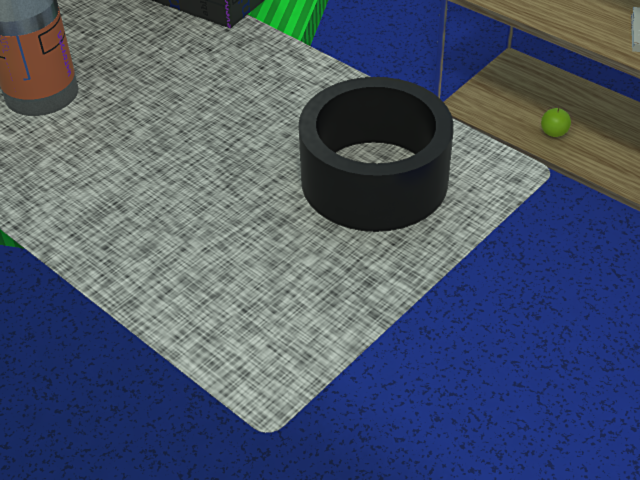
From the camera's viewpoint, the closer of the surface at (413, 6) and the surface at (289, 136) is the surface at (289, 136).
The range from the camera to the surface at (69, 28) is 0.786 m.
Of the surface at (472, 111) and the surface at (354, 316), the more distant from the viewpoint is the surface at (472, 111).
